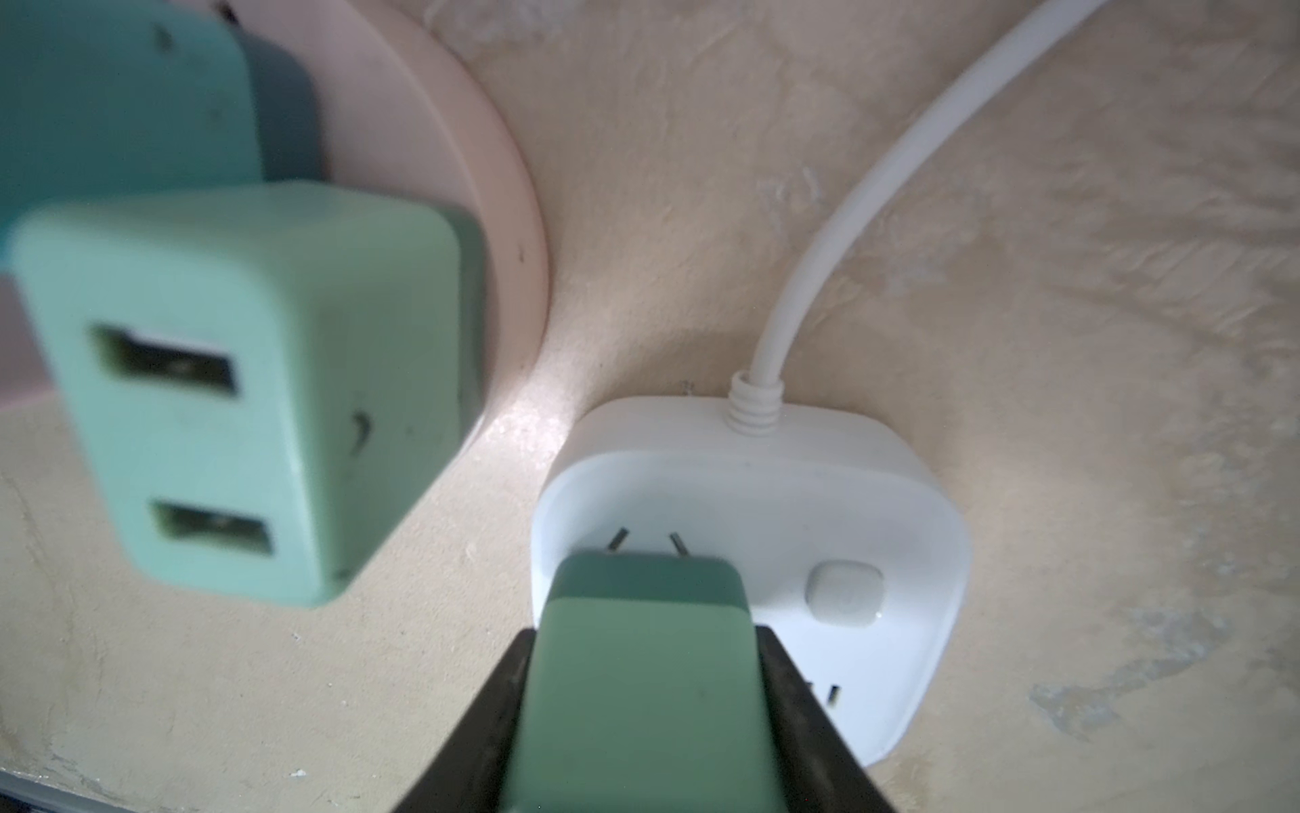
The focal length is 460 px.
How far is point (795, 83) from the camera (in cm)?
8.9
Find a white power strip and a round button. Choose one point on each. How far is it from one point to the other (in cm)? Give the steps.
White power strip: pixel (833, 520), depth: about 9.4 cm
Round button: pixel (846, 585), depth: about 9.8 cm
Gap in the image plane: about 1.5 cm
Depth gap = 9.8 - 9.4 = 0.4 cm
Distance = sqrt(gap in the image plane^2 + depth gap^2) = sqrt(1.5^2 + 0.4^2) = 1.6 cm
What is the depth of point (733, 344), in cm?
11.1
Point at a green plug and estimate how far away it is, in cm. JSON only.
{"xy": [259, 326], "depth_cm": 3.8}
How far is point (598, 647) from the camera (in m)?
0.08
